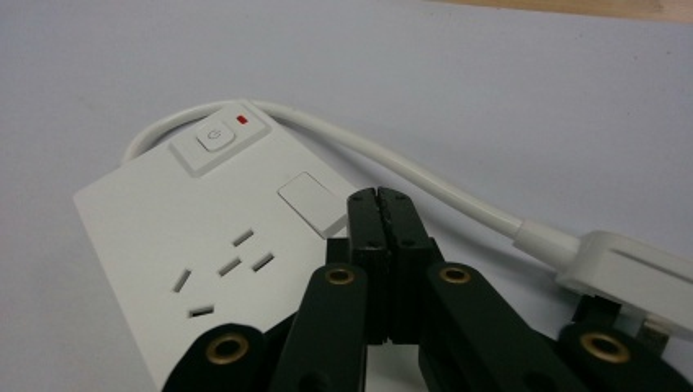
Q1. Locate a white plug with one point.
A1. x=631, y=271

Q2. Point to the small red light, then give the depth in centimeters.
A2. x=244, y=120, 15.6 cm

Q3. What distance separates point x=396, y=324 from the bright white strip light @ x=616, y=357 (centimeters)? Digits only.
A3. Not found

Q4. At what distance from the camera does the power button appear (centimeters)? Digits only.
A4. 15.0

